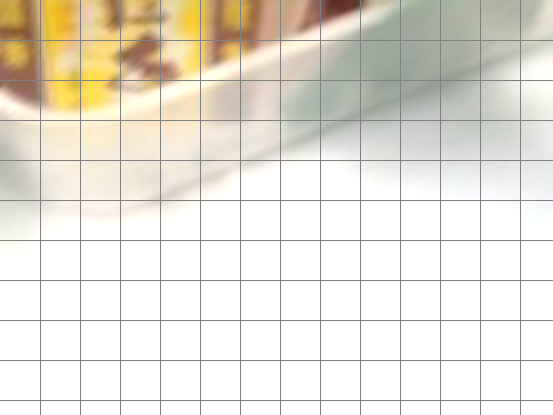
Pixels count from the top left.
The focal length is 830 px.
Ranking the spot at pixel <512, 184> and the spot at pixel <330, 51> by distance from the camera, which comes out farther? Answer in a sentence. Out of the spot at pixel <512, 184> and the spot at pixel <330, 51>, the one further from the camera is the spot at pixel <512, 184>.
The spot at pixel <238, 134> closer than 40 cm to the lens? Yes.
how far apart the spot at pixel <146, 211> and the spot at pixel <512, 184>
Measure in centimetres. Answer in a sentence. The actual distance between the spot at pixel <146, 211> and the spot at pixel <512, 184> is close to 9.4 cm.
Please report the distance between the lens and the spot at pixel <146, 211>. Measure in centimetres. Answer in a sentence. From the viewpoint of this photo, the spot at pixel <146, 211> is 20.9 cm away.
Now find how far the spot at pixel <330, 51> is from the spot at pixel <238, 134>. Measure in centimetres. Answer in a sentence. The actual distance between the spot at pixel <238, 134> and the spot at pixel <330, 51> is close to 3.1 cm.
